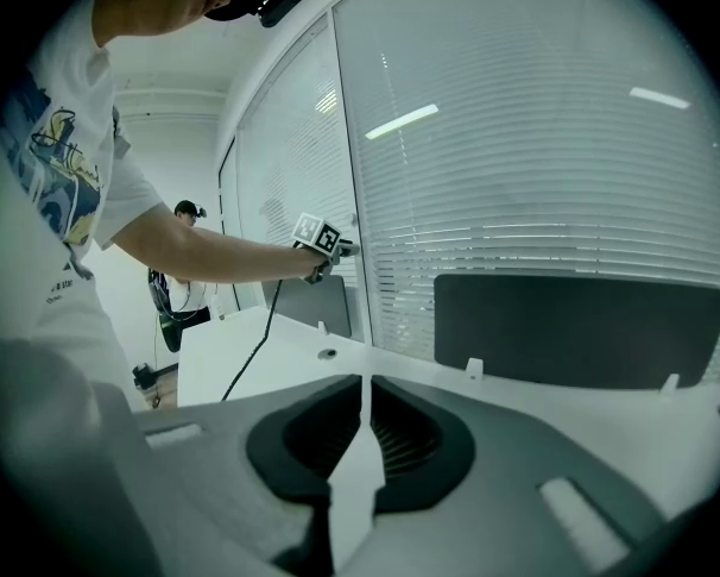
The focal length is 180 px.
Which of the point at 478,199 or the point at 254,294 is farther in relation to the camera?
the point at 254,294

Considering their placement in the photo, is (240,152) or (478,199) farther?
(240,152)

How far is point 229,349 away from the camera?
65.0cm

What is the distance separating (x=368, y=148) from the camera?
1.448ft

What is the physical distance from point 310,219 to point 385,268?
244 millimetres

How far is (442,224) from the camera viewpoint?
0.374 meters

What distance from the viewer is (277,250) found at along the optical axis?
0.344m

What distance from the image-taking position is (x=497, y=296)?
30.2cm

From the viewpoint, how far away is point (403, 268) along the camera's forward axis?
46.7cm

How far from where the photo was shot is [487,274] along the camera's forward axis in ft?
1.021

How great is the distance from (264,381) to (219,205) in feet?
7.566

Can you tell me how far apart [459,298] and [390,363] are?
268mm

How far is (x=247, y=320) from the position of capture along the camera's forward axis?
97.5 cm

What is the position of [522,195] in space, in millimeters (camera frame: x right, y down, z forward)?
(313, -179, 250)

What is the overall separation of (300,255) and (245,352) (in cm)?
51.9

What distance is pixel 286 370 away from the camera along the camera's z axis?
508mm

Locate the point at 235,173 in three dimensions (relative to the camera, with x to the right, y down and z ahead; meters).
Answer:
(-1.021, -0.936, 1.152)

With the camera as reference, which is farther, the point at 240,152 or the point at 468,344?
the point at 240,152

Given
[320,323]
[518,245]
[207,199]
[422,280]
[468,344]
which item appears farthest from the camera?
[207,199]

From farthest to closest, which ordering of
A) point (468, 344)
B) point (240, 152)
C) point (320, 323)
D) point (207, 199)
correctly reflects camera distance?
point (207, 199) → point (240, 152) → point (320, 323) → point (468, 344)

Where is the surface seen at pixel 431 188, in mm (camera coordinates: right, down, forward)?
(166, -233, 368)

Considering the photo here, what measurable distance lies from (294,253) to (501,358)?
0.505 metres

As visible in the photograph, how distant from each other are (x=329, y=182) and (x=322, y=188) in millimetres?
41
